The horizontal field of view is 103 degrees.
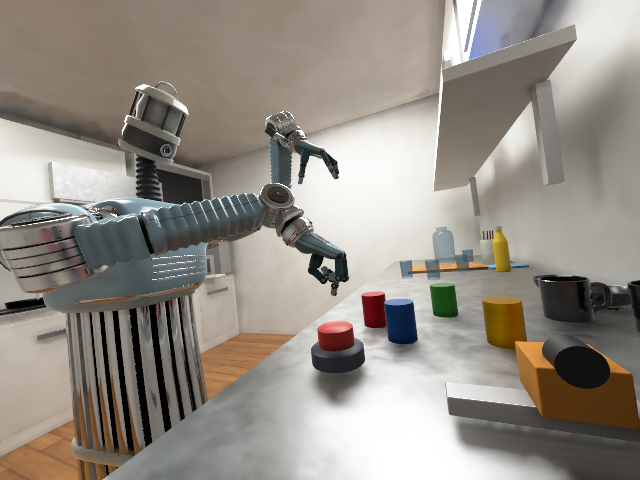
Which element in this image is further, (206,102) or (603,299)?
(206,102)

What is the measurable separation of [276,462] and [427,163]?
3.040 meters

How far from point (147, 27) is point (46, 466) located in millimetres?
2839

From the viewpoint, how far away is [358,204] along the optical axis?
3.143 m

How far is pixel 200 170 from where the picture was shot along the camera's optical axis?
164.82 inches

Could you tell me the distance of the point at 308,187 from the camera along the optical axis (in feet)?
11.191

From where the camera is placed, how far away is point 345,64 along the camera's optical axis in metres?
2.179

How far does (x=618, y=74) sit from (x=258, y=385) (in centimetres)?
112.3

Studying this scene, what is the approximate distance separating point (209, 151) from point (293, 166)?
4.082ft

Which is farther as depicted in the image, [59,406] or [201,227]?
[59,406]

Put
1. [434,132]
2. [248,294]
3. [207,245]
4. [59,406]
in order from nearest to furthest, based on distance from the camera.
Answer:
[207,245] → [59,406] → [434,132] → [248,294]

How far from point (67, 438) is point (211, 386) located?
0.966 metres

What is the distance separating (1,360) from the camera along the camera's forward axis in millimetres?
1751

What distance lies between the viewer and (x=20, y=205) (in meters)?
2.088

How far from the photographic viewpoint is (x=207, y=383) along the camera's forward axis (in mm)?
2406

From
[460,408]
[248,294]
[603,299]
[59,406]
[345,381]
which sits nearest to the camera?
[460,408]

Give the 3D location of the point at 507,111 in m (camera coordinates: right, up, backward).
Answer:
(0.718, 0.492, -0.973)

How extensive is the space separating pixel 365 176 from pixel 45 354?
3340 millimetres

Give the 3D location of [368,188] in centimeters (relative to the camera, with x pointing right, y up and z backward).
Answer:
(59.0, 62.7, -309.1)

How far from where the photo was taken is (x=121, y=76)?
203.7 centimetres

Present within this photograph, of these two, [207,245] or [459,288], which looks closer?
[207,245]

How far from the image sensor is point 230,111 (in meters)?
2.691

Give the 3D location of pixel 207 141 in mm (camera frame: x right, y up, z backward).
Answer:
(-1467, 1285, -3312)
